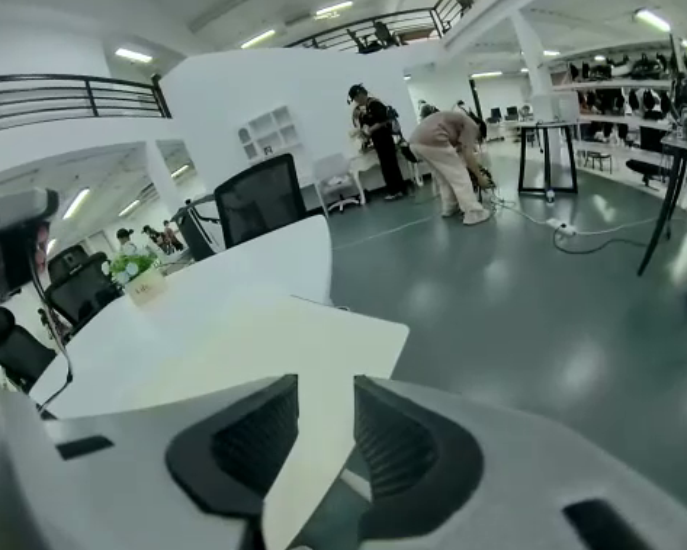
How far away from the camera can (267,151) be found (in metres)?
3.12

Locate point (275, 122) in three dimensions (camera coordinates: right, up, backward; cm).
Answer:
(-102.4, 237.6, -287.4)

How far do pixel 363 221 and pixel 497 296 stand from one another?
1.88 meters

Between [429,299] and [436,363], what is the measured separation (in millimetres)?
436

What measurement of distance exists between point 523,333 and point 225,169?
434.8 cm

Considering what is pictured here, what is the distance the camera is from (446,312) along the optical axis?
1.15 m

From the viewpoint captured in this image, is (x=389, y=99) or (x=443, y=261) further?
(x=389, y=99)

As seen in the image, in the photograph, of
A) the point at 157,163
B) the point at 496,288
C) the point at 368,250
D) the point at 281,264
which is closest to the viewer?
the point at 281,264

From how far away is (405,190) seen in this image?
309.4 centimetres

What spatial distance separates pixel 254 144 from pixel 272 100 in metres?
0.76

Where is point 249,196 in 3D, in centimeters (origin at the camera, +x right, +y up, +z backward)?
(-46.9, 39.5, -99.7)

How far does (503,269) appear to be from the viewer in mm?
1244

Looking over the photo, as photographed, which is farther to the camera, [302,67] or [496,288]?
[302,67]

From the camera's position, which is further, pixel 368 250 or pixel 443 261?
pixel 368 250

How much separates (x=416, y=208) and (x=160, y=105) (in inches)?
194.91

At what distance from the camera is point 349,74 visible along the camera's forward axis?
2.67 m

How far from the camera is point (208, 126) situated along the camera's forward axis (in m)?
2.93

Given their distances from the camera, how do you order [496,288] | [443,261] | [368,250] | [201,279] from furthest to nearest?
[368,250] → [443,261] → [496,288] → [201,279]

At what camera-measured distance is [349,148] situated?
3.21 m

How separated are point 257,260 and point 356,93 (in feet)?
9.88

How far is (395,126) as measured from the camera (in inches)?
98.89

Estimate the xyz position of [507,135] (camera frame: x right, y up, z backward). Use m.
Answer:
(5.137, 4.214, -5.246)

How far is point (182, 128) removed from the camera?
2.92m
